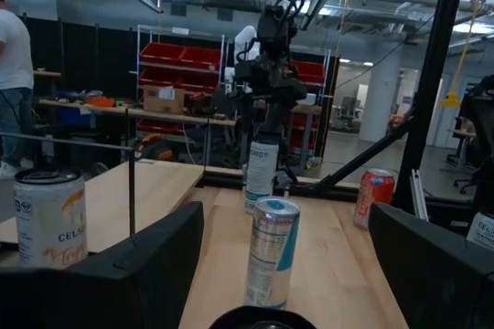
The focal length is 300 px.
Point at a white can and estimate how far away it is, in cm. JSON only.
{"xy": [48, 191], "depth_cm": 26.6}
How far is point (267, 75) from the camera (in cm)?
58.0
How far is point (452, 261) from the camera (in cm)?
6.9
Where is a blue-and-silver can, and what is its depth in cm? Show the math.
Location: (276, 211)
Opposite edges: (250, 249), (293, 254)
Size in pixels = √((293 − 250)² + (254 − 249)²) = 43 px
Actual size ≈ 4.8 cm
Distance from the camera = focal length × actual size / size in pixels = 300 × 4.8 / 43 = 33.5 cm
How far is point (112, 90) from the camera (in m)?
3.60
